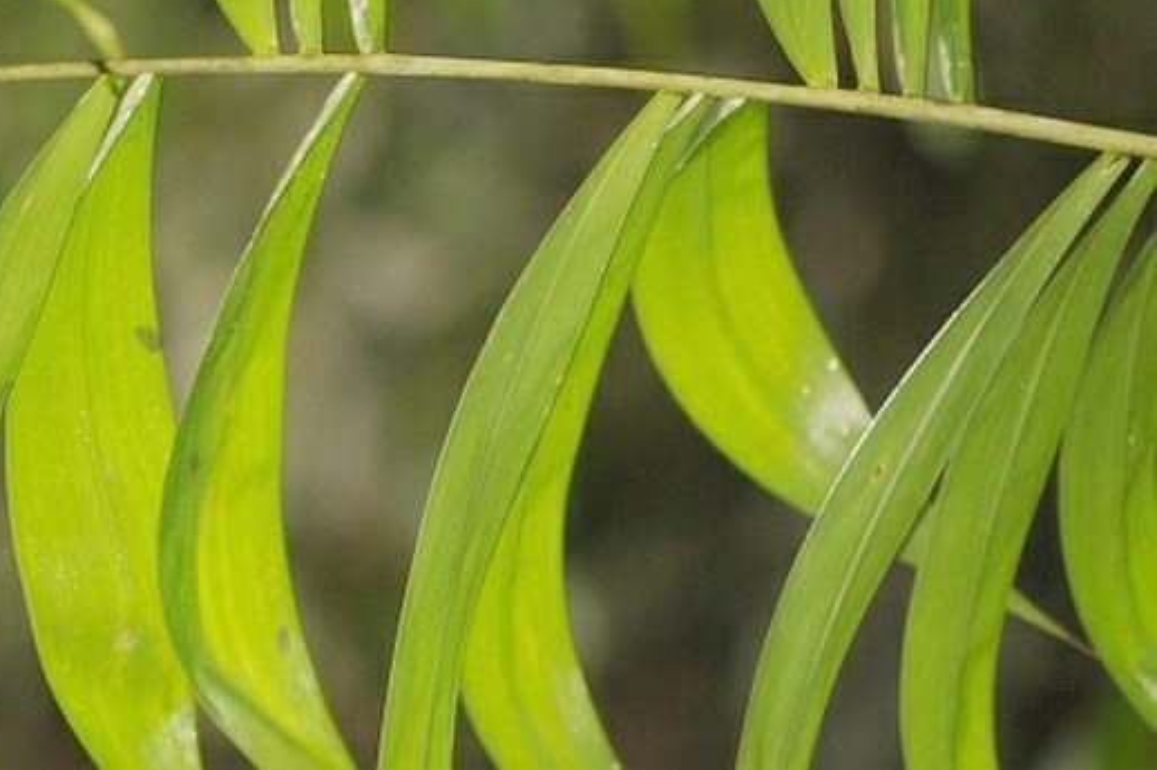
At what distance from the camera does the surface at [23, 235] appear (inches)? 22.5 inches
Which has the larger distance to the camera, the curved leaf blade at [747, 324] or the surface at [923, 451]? the curved leaf blade at [747, 324]
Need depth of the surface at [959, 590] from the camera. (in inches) 21.9 inches
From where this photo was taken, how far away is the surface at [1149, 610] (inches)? 22.5 inches
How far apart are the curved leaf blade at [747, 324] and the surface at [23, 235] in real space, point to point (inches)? 5.7 inches
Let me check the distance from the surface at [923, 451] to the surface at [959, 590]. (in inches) 0.9 inches
